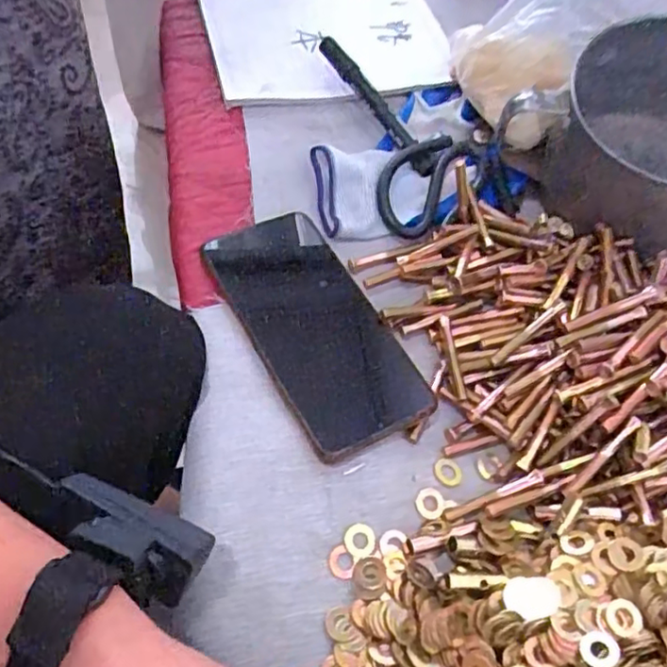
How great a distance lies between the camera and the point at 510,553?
0.334m

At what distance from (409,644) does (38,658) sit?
0.168m

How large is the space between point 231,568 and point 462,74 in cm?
37.1

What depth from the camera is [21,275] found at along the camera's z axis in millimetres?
558

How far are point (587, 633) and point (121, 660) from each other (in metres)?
0.207

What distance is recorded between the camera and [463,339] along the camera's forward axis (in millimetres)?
406

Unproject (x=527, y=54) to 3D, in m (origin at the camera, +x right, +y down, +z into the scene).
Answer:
(0.131, -0.188, 0.438)

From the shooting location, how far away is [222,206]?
44.7 centimetres

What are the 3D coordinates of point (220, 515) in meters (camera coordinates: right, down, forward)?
(-0.059, 0.095, 0.339)

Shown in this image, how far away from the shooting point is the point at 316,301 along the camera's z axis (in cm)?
39.6

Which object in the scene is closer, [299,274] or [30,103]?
[299,274]

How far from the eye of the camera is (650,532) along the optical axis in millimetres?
336

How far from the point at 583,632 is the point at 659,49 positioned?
36.9cm

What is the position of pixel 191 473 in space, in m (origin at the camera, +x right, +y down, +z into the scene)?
(-0.077, 0.076, 0.354)

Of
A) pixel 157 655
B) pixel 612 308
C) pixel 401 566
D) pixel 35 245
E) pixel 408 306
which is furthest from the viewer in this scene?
pixel 35 245

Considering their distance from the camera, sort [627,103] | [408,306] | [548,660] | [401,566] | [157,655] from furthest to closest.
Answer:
1. [627,103]
2. [408,306]
3. [401,566]
4. [548,660]
5. [157,655]

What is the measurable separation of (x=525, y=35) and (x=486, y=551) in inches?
12.91

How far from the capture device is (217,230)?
43.5 cm

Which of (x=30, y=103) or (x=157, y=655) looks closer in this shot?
(x=157, y=655)

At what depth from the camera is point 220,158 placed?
0.467 metres

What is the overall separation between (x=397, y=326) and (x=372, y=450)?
84 mm

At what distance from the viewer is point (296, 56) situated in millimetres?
516

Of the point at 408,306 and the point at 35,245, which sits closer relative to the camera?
the point at 408,306
